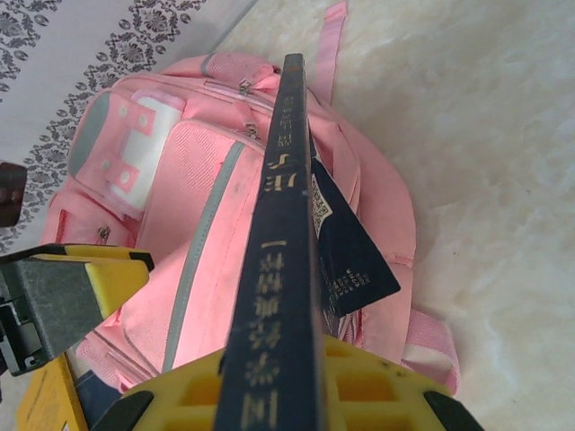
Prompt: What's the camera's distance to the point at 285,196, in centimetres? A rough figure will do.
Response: around 8 centimetres

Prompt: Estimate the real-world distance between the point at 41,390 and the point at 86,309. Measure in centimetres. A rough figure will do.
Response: around 48 centimetres

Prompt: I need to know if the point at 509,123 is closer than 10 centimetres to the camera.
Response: nope

